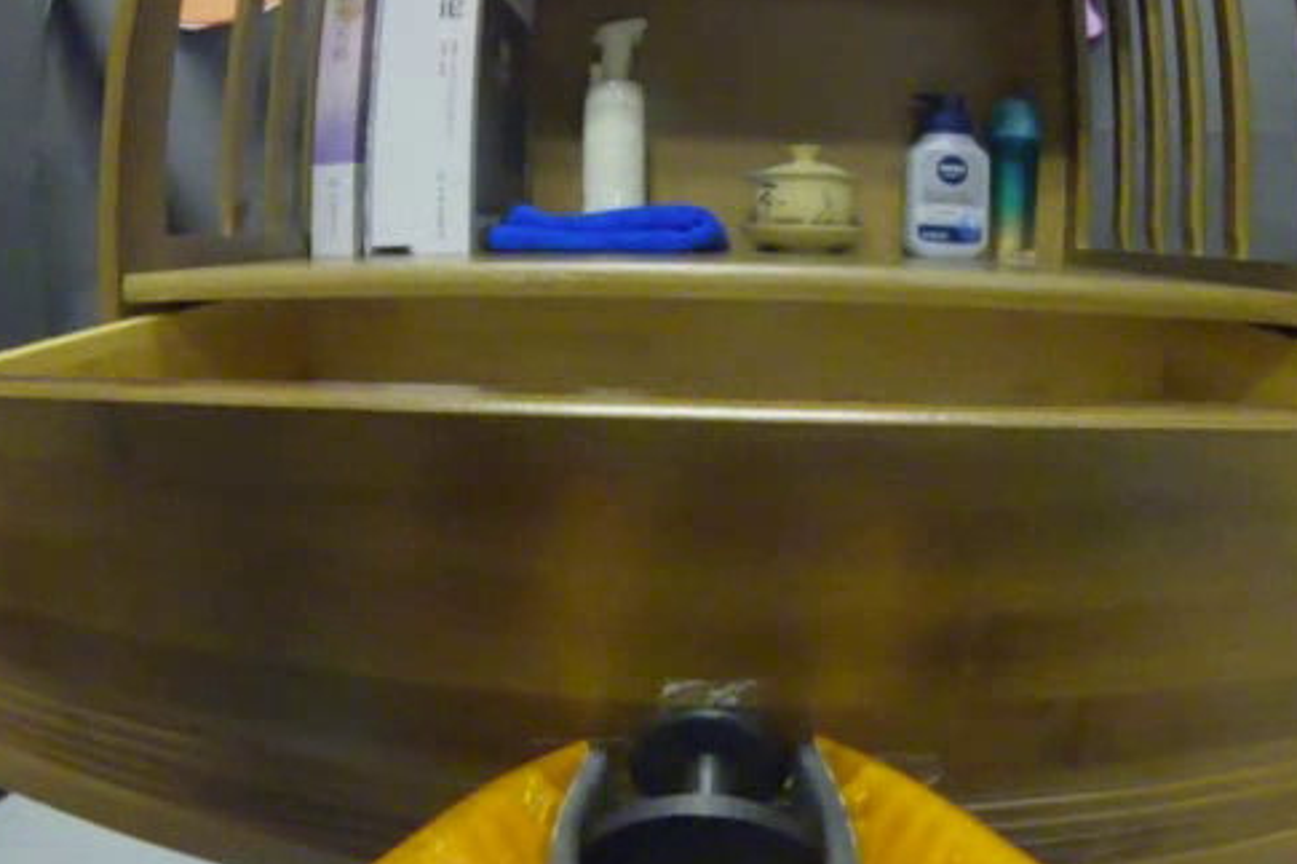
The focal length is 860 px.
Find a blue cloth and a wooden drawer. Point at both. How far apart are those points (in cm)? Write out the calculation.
Blue cloth: pixel (661, 228), depth ≈ 49.5 cm
Wooden drawer: pixel (271, 555), depth ≈ 13.0 cm
Difference in the image plane ≈ 15.8 cm
Depth difference = 49.5 - 13.0 = 36.5 cm
Total distance = √(difference in the image plane² + depth difference²) = √(15.8² + 36.5²) = 39.8 cm
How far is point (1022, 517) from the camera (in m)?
0.13
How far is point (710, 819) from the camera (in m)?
0.10
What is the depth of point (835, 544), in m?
0.13
